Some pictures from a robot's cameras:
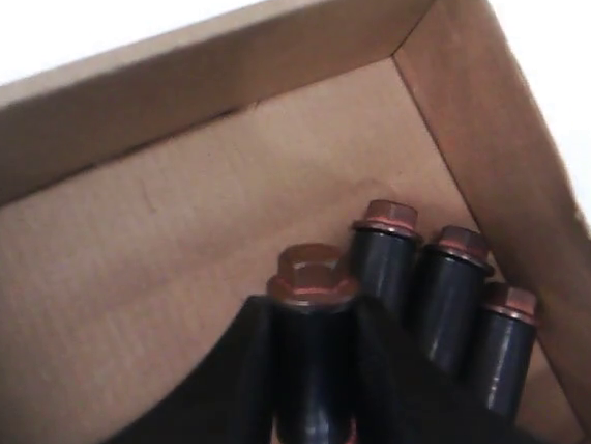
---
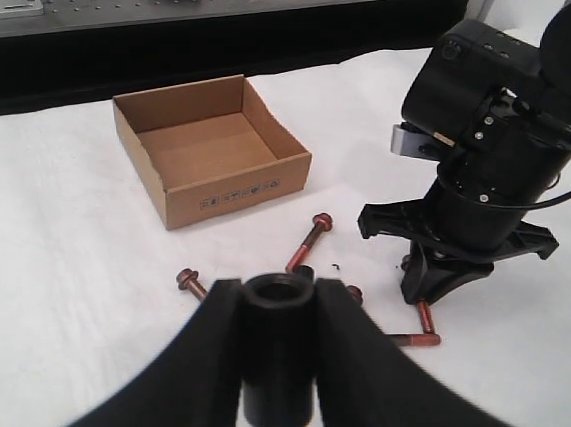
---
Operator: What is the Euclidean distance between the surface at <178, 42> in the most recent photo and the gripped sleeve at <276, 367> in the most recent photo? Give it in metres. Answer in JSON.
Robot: {"value_m": 0.562}
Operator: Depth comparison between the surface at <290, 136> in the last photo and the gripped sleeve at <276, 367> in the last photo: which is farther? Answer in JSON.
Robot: {"value": "surface at <290, 136> in the last photo"}
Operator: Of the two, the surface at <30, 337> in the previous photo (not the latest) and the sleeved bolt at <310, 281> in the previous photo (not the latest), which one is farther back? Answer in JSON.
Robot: {"value": "surface at <30, 337> in the previous photo (not the latest)"}
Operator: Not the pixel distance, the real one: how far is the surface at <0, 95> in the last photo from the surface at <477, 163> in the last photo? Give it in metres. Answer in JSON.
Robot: {"value_m": 0.486}
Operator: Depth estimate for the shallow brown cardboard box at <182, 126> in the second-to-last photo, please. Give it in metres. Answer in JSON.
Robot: {"value_m": 0.138}
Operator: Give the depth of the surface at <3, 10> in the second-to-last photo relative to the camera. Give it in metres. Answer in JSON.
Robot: {"value_m": 0.138}
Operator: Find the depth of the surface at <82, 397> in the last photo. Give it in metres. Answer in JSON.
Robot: {"value_m": 0.341}
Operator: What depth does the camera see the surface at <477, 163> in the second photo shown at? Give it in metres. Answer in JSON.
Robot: {"value_m": 0.309}
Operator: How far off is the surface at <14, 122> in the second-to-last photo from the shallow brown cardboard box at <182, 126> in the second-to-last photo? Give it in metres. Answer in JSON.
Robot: {"value_m": 0.049}
